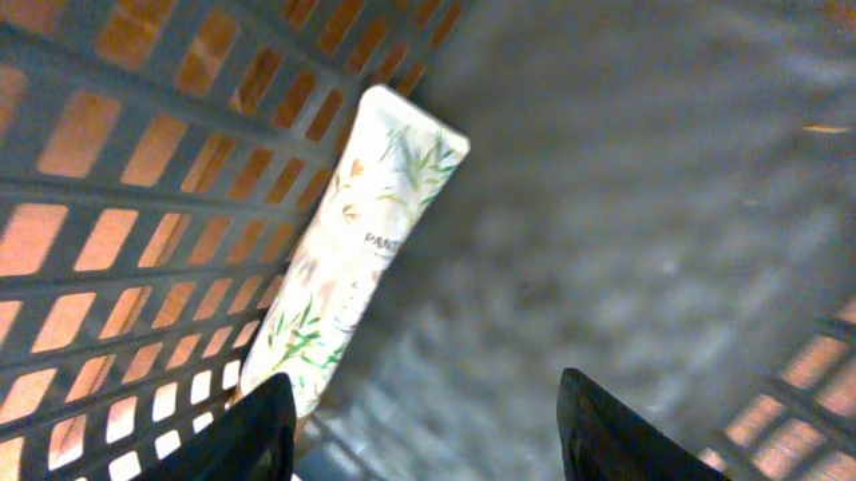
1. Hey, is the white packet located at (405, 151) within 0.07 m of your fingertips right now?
no
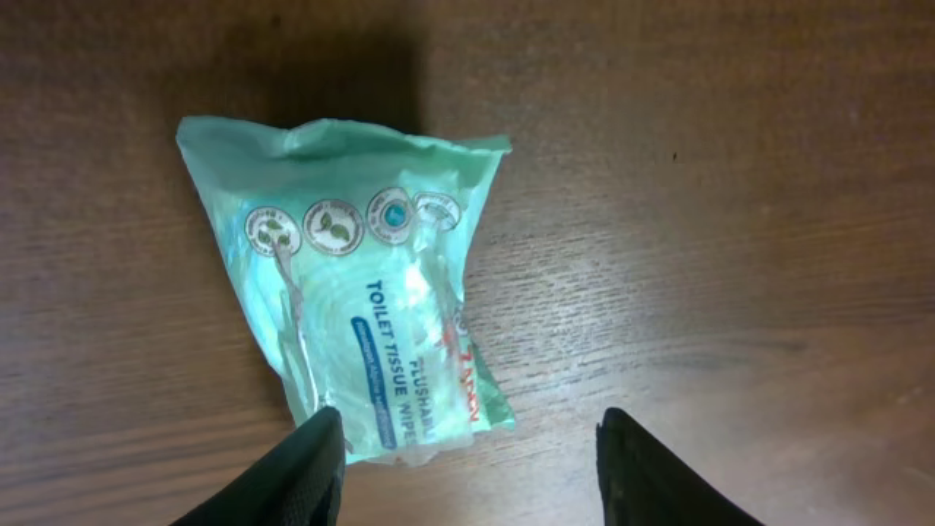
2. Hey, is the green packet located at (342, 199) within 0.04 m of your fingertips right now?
no
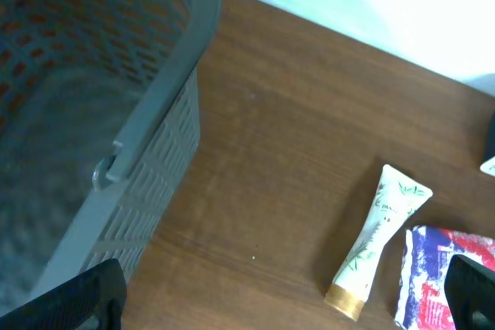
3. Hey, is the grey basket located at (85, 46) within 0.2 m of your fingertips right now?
no
